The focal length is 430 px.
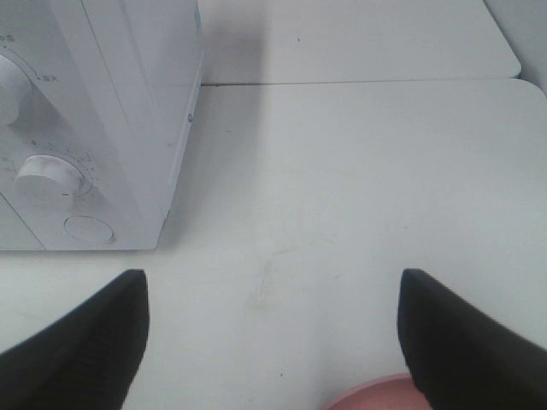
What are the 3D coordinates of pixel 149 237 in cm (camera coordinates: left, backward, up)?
(9.8, -33.7, -3.8)

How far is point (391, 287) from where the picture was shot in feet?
1.11

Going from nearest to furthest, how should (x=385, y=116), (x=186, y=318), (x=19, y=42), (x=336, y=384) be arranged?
1. (x=19, y=42)
2. (x=336, y=384)
3. (x=186, y=318)
4. (x=385, y=116)

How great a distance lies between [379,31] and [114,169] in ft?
1.44

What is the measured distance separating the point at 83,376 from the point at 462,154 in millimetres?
422

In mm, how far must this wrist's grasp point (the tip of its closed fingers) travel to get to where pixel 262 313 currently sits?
217

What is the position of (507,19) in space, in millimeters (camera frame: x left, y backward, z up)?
(-299, -551, 217)

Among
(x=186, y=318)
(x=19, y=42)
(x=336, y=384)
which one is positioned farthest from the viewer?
(x=186, y=318)

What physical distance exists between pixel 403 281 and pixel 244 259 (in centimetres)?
25.0

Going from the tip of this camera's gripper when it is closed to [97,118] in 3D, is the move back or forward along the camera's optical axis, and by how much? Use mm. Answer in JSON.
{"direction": "forward", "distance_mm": 127}

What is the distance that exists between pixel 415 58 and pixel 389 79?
5.6cm

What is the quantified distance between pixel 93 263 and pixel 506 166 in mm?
391

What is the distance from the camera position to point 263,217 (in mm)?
387

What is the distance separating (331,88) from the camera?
0.51 meters

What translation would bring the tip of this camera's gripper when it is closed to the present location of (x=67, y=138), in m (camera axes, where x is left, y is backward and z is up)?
(0.124, -0.138, 0.061)

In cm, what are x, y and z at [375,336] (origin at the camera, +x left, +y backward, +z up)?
(-7.4, -31.3, -10.8)

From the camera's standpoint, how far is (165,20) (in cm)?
37.0

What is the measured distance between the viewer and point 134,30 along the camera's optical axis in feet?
0.98

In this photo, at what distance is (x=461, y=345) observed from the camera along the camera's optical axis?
3.48 inches

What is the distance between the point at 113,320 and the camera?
0.09 metres

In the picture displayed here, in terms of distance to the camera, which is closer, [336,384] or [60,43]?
[60,43]

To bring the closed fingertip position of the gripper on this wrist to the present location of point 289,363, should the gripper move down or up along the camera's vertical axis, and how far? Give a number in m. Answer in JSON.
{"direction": "down", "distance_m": 0.092}

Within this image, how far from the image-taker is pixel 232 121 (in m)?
0.47

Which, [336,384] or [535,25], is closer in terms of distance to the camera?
[336,384]

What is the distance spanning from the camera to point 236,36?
58.6 centimetres

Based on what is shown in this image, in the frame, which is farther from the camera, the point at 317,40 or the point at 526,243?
the point at 317,40

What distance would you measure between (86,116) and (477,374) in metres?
0.23
